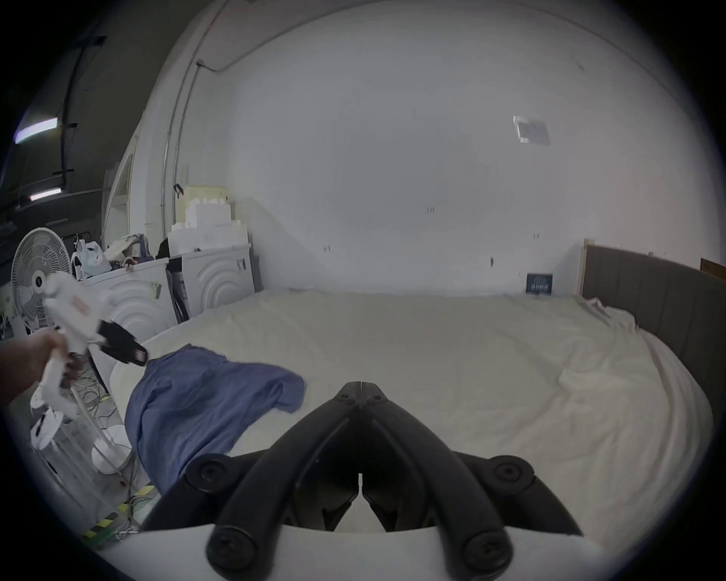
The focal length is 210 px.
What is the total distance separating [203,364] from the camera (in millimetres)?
476

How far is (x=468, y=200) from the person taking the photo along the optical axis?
39.24 inches

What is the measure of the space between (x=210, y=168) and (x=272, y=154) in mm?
883

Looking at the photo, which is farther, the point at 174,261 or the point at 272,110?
the point at 272,110

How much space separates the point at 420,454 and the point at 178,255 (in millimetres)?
1363

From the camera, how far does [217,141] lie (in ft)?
4.69

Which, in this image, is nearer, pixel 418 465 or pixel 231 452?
pixel 418 465

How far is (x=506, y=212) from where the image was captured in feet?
3.08

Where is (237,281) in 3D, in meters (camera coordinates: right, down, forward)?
(-0.849, -0.062, 1.294)

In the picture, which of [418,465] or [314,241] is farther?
[314,241]

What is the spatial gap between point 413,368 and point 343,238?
0.97m

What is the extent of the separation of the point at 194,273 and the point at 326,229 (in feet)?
2.77

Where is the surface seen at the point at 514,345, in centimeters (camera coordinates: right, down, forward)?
(43.0, 15.7, 50.1)

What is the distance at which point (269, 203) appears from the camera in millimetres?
1399

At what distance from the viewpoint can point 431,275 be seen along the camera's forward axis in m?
1.16

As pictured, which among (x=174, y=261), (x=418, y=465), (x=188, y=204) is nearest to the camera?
(x=418, y=465)

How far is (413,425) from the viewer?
0.227 ft

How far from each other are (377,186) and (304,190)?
1.636 ft

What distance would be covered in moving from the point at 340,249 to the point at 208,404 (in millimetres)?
1097

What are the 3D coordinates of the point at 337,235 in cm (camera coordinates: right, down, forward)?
(-16.1, -33.9, 128.9)

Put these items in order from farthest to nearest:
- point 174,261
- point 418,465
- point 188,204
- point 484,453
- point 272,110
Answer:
point 272,110, point 188,204, point 174,261, point 484,453, point 418,465

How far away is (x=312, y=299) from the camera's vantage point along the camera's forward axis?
108.7cm

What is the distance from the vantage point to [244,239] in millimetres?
1388
